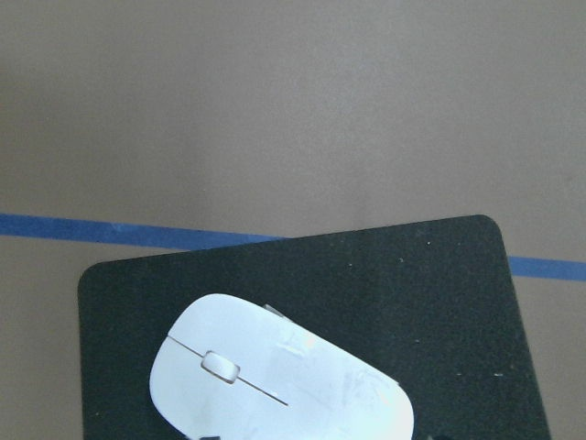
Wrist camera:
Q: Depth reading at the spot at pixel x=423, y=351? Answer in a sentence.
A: Measured from the camera, the spot at pixel x=423, y=351 is 20.2 centimeters away.
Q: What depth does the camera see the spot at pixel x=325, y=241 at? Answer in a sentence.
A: Measured from the camera, the spot at pixel x=325, y=241 is 20.9 centimeters away.
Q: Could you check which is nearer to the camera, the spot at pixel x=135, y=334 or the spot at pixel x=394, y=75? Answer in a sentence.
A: In the depth comparison of the spot at pixel x=135, y=334 and the spot at pixel x=394, y=75, the closer one is the spot at pixel x=135, y=334.
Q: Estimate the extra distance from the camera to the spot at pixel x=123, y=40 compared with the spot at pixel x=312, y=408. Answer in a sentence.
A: The difference in camera distance, the spot at pixel x=123, y=40 minus the spot at pixel x=312, y=408, is 4.7 centimeters.
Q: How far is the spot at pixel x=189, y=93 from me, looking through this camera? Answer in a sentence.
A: The distance between the lens and the spot at pixel x=189, y=93 is 21.8 centimeters.
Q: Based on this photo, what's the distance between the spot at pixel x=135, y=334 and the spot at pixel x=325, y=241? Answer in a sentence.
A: The real-world distance between the spot at pixel x=135, y=334 and the spot at pixel x=325, y=241 is approximately 9.7 centimeters.
